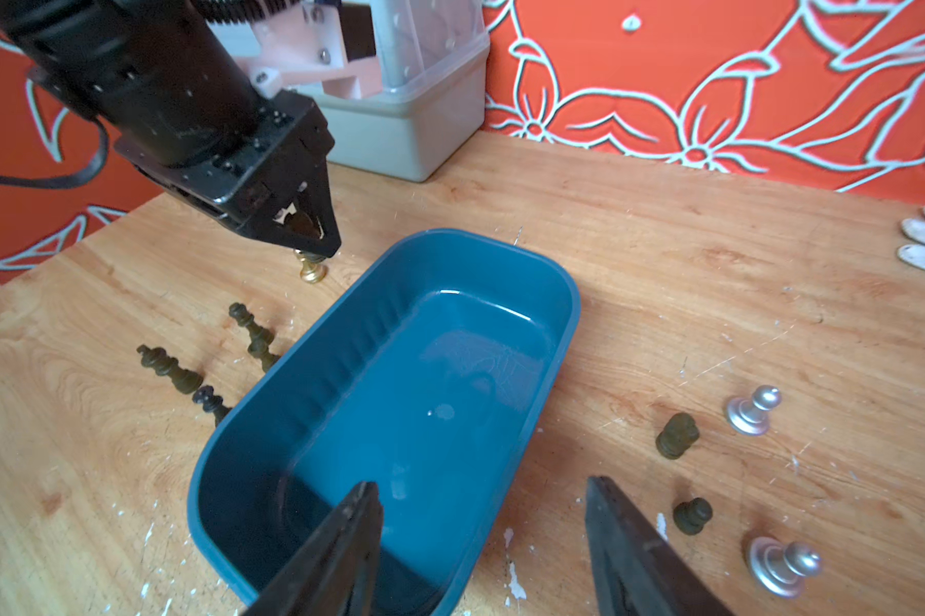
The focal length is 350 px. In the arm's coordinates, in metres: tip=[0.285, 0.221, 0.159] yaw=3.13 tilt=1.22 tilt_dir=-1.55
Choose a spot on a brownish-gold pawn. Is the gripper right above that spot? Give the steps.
Brownish-gold pawn: pixel (679, 435)
Going straight down, the gripper lands at: (504, 578)
Gap right in the picture ~ 0.113 m
Gap up in the picture ~ 0.063 m
Picture right, in the arm's axes = (cos(yaw), sin(yaw)) = (cos(3.13), sin(3.13)) = (-1.000, 0.012)
Picture up, in the arm's axes = (-sin(yaw), cos(yaw)) = (-0.012, -1.000)
Move = gap right * picture right + gap up * picture up = 0.113 * (-1.000, 0.012) + 0.063 * (-0.012, -1.000) = (-0.114, -0.062) m
Goal = tip + move = (0.285, 0.221) + (-0.114, -0.062) = (0.171, 0.159) m
Distance to move = sqrt((-0.114)**2 + (-0.062)**2) = 0.130 m
Lined up (within 0.02 m)? 0.130 >= 0.02, so no
